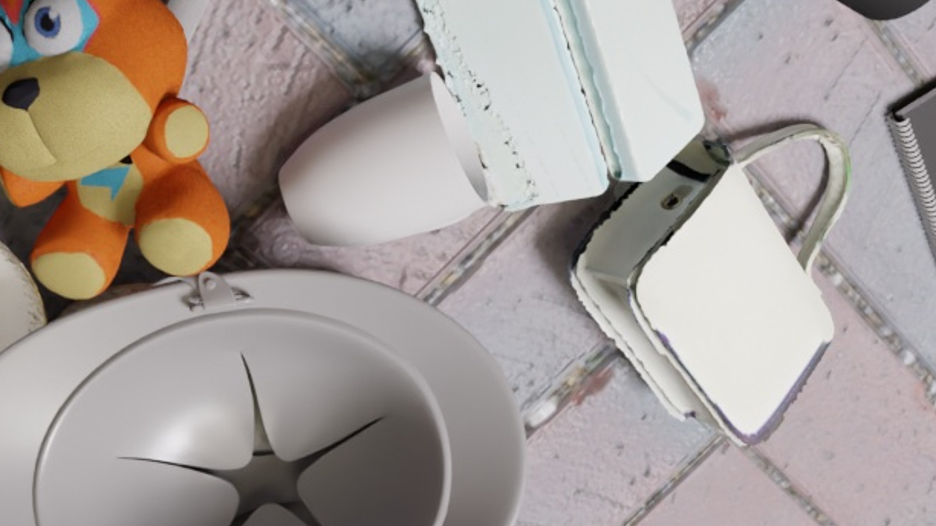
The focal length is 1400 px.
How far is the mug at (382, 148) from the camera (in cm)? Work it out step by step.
Edge pixels: (289, 218), (471, 136)
True size ≈ 10.1 cm
Size in the image = √((471 - 289)² + (218 - 136)²) = 200 px
Depth = focal length × true size / size in the image = 1400 × 10.1 / 200 = 70.7 cm
